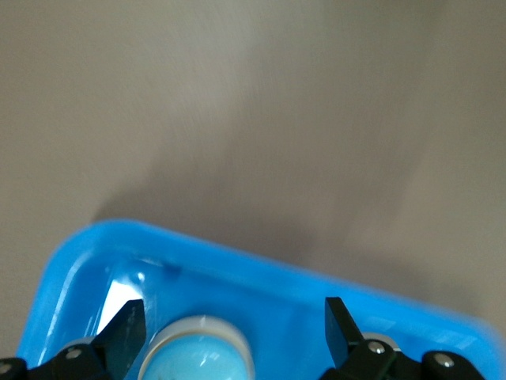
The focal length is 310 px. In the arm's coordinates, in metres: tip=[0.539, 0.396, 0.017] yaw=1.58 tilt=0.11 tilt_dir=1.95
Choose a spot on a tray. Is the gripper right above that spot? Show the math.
Tray: pixel (261, 273)
Where the gripper would land: (232, 287)
Gap right in the image ~ 0.014 m
Gap up in the image ~ 0.017 m
Image right, in the arm's axes = (cos(yaw), sin(yaw)) = (cos(1.58), sin(1.58)) = (-0.009, 1.000)
Image up, in the arm's axes = (-sin(yaw), cos(yaw)) = (-1.000, -0.009)
Move = gap right * image right + gap up * image up = 0.014 * (-0.009, 1.000) + 0.017 * (-1.000, -0.009) = (-0.017, 0.014) m
New position = tip + move = (0.539, 0.396) + (-0.017, 0.014) = (0.522, 0.410) m
Distance to move = sqrt((-0.017)**2 + 0.014**2) = 0.022 m
Lined up (within 0.02 m)? 0.022 >= 0.02, so no
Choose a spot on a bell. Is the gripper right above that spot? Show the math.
Bell: pixel (198, 358)
Where the gripper would land: (232, 287)
Gap right in the image ~ -0.019 m
Gap up in the image ~ -0.024 m
Image right, in the arm's axes = (cos(yaw), sin(yaw)) = (cos(1.58), sin(1.58)) = (-0.009, 1.000)
Image up, in the arm's axes = (-sin(yaw), cos(yaw)) = (-1.000, -0.009)
Move = gap right * image right + gap up * image up = -0.019 * (-0.009, 1.000) + (-0.024) * (-1.000, -0.009) = (0.024, -0.019) m
New position = tip + move = (0.539, 0.396) + (0.024, -0.019) = (0.563, 0.377) m
Distance to move = sqrt(0.024**2 + (-0.019)**2) = 0.031 m
Lined up (within 0.02 m)? 0.031 >= 0.02, so no
